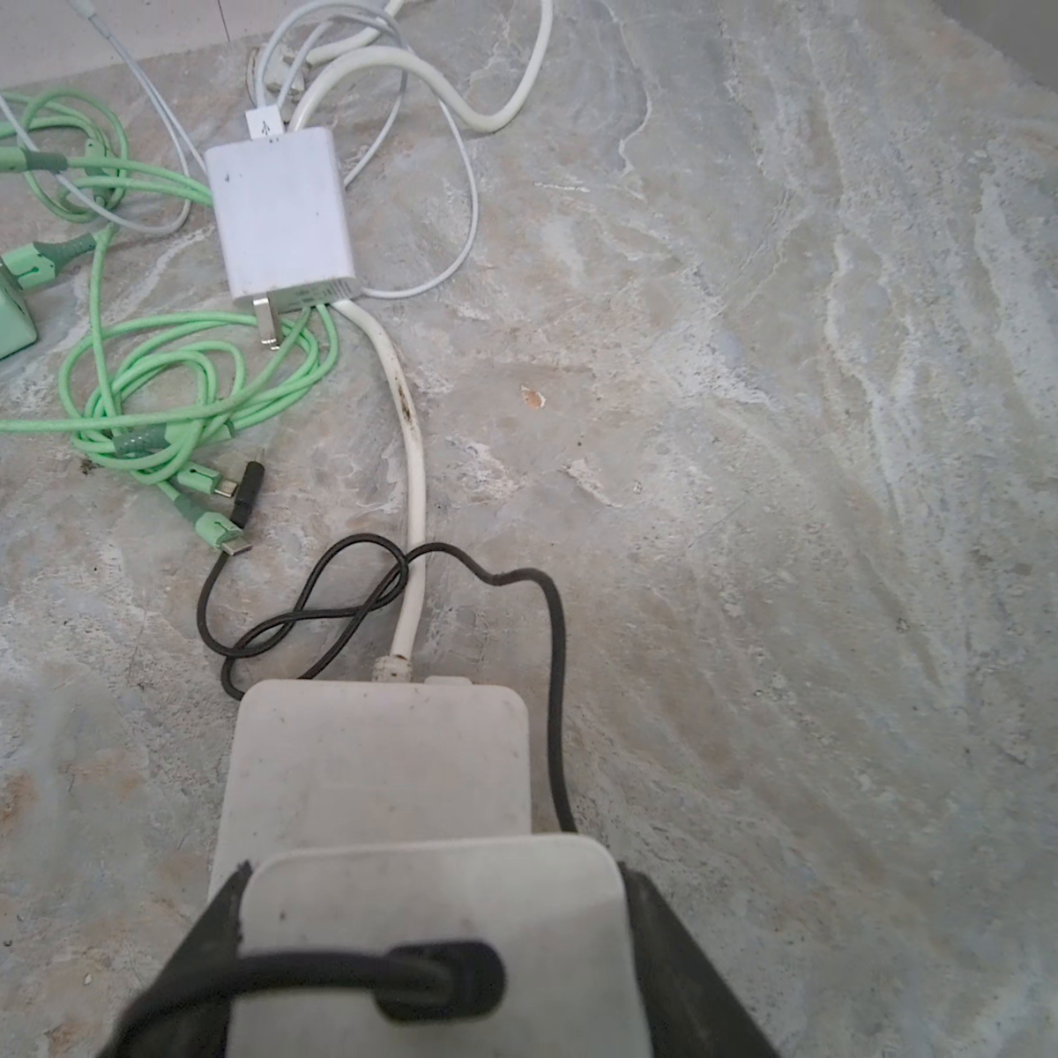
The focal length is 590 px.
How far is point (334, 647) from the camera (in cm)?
19.7
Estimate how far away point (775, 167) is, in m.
0.299
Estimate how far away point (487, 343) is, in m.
0.254
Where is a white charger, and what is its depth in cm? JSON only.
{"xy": [277, 189], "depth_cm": 22.4}
